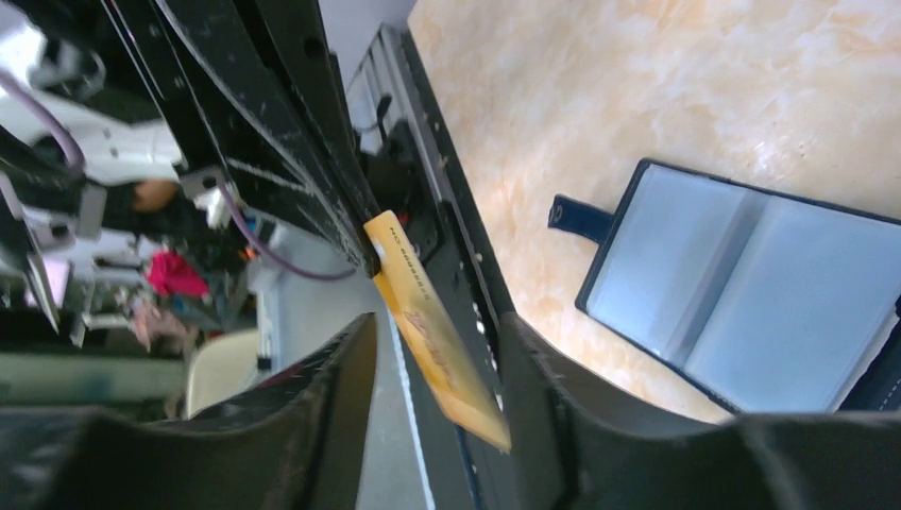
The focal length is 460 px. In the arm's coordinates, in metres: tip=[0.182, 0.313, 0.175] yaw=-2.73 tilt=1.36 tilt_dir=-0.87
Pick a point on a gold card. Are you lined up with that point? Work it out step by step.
Gold card: at (468, 403)
Going straight down, the gripper lands at: (457, 324)
Error right in the picture ≈ -0.003 m
Error up in the picture ≈ -0.025 m
Picture right, in the arm's axes = (cos(yaw), sin(yaw)) = (cos(-2.73), sin(-2.73)) = (-0.916, -0.400)
Picture up, in the arm's axes = (-sin(yaw), cos(yaw)) = (0.400, -0.916)
Move = error right × picture right + error up × picture up = -0.003 × (-0.916, -0.400) + (-0.025) × (0.400, -0.916) = (-0.007, 0.024) m
Target = tip + move = (0.182, 0.313) + (-0.007, 0.024) = (0.175, 0.337) m
Length of the move = √((-0.007)² + 0.024²) = 0.025 m
Lined up (within 0.02 m)? 0.025 ≥ 0.02, so no
